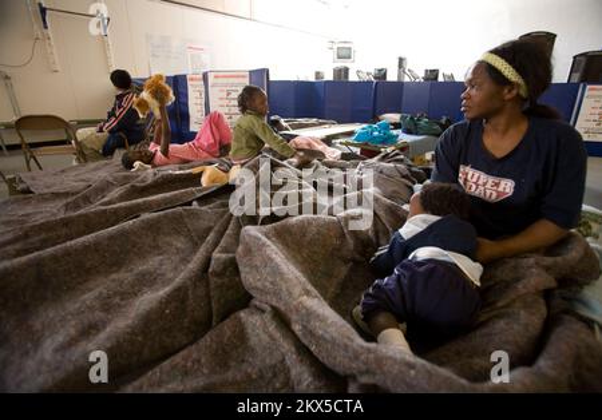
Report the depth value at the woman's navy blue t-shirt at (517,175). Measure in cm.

129.1cm or so.

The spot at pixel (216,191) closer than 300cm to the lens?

yes

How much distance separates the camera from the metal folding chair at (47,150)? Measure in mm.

It's 3001mm away.

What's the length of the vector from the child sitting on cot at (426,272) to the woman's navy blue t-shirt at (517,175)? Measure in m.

It's about 0.533m.

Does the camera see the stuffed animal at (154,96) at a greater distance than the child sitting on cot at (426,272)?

yes

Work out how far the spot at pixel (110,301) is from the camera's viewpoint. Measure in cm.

About 113.7cm from the camera.

